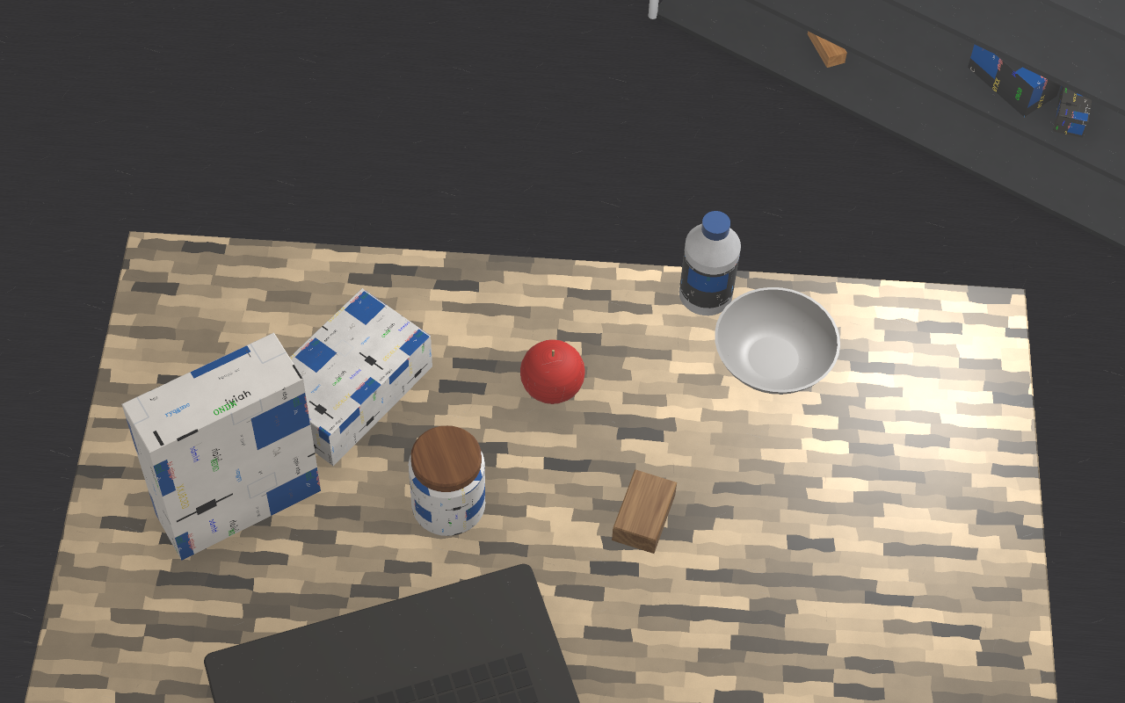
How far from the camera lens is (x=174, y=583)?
2.033 metres

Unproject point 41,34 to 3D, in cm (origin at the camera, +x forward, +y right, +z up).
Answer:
(322.4, -84.0, 51.1)

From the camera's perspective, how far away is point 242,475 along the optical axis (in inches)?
78.08

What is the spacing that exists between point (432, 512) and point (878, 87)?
145.3 centimetres

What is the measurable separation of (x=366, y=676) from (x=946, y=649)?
58.1cm

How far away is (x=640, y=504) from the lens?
2.061 metres

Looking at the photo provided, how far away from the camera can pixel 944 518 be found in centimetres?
209.5

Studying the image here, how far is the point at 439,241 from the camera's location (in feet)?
9.909

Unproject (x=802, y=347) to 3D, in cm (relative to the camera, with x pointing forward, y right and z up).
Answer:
(220.2, 26.4, 0.4)

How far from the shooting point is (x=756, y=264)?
3.010 metres

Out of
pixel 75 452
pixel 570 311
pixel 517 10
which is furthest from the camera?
pixel 517 10

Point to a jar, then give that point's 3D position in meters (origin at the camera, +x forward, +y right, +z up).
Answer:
(446, 481), at (1.983, -0.115, -0.129)

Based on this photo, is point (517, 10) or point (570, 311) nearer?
point (570, 311)

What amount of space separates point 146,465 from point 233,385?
124mm

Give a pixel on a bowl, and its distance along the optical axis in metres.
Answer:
[777,340], 2.206 metres

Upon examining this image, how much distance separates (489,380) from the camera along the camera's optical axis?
217.4cm

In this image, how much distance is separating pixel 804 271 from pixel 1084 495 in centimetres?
52.8

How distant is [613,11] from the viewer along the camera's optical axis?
10.763 feet

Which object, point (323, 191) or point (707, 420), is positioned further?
point (323, 191)
